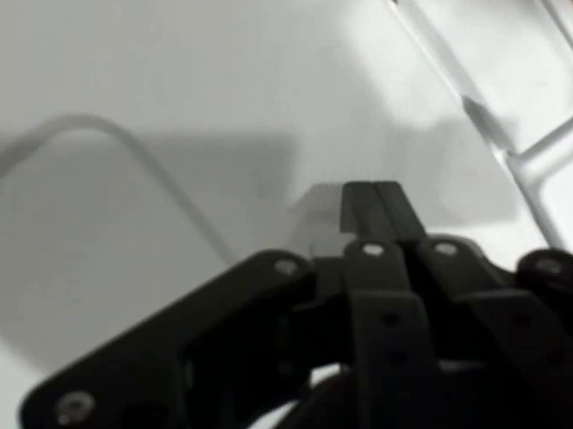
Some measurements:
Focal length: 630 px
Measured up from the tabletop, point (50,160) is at zero centimetres.
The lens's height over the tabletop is eighteen centimetres.
